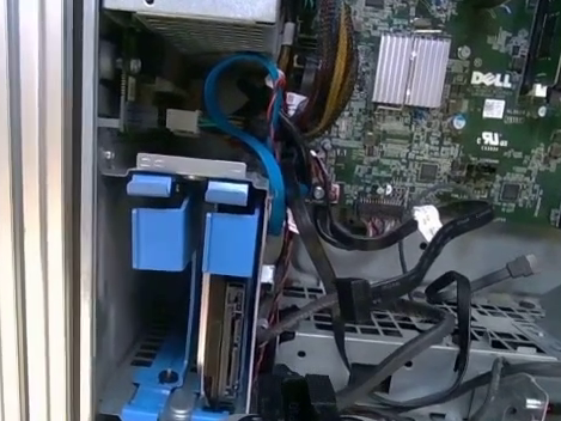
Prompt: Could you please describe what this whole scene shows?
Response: This is a view into the inside of a desktop computer. A green circuit board with a finned heatsink is at the upper right, and blue plastic drive holders sit in a metal bay on the left. Black cables, a bright blue cable and bundles of coloured wires run between them.

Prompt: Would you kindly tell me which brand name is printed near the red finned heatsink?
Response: The finned heatsink is silver rather than red, and the name printed near it is DELL.

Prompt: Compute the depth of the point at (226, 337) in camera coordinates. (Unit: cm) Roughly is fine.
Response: Around 21cm.

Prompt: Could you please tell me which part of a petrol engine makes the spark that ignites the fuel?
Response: The spark plug

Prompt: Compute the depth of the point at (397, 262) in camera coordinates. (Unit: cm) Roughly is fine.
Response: About 35cm from the camera.

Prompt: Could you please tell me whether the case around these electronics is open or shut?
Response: It is open.

